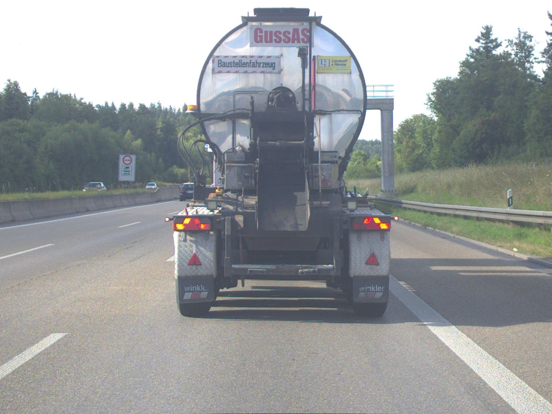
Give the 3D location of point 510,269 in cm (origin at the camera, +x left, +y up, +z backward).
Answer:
(-424, -112, -2138)

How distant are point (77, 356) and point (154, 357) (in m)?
0.67

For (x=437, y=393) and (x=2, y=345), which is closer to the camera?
(x=437, y=393)

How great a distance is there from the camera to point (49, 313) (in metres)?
13.9

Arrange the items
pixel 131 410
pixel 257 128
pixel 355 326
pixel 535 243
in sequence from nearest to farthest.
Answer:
pixel 131 410, pixel 355 326, pixel 257 128, pixel 535 243

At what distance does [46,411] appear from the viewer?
8.00 m

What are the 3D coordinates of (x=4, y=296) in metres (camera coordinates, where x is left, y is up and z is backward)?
(3.64, -1.20, -15.88)

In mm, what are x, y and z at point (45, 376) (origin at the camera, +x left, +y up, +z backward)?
(1838, -1347, -9448)

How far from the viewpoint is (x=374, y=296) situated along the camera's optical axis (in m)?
13.0

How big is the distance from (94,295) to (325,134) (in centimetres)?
453

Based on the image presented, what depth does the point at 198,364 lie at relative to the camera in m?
9.95

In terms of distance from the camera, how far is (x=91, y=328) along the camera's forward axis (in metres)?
12.5

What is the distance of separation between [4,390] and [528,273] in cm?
1324

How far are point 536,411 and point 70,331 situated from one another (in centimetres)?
585

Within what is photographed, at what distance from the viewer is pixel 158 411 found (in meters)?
7.96

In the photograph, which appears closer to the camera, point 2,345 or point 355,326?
point 2,345

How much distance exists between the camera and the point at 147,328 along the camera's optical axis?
1246 cm

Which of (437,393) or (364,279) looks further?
(364,279)

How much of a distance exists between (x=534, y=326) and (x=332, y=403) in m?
5.05

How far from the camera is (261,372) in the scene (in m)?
9.65

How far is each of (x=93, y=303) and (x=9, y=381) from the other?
6.14m

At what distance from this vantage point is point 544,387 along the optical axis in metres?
9.05

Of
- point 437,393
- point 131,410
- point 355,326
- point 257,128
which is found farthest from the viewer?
point 257,128
